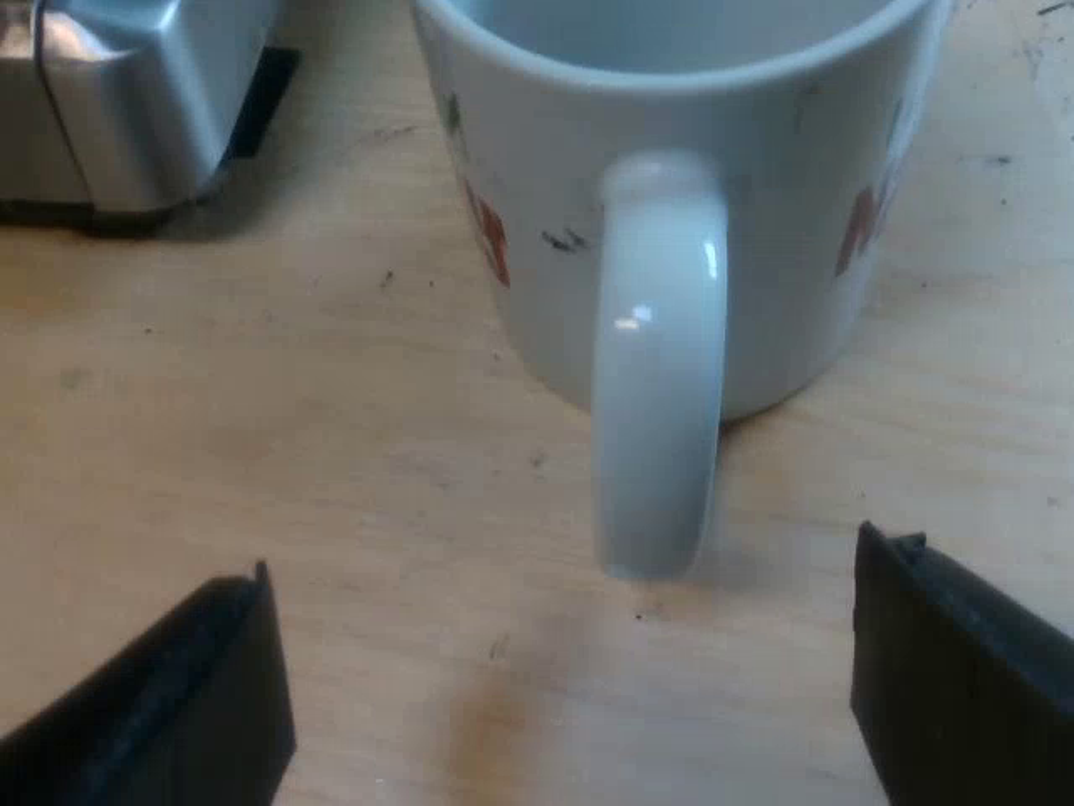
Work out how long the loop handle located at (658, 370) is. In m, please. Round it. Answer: 0.06
